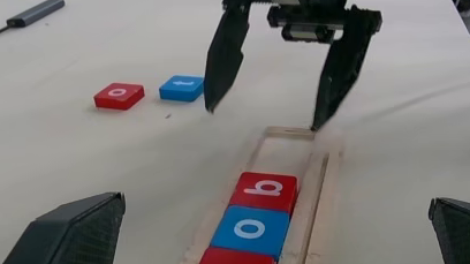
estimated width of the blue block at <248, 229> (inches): 1.3
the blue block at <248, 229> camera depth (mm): 213
